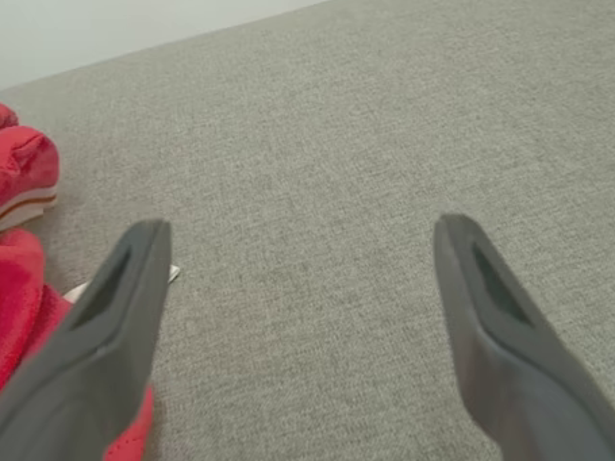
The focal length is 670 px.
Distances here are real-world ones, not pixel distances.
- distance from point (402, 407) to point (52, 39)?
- Approximately 0.515 m
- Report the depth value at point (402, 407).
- Approximately 0.177 m
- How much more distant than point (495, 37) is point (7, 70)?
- Approximately 0.249 m
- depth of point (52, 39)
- Approximately 0.575 m
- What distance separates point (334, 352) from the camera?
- Approximately 0.194 m
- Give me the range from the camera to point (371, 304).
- Approximately 0.204 m
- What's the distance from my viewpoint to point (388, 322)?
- Approximately 0.198 m
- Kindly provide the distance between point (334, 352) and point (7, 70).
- Approximately 0.505 m
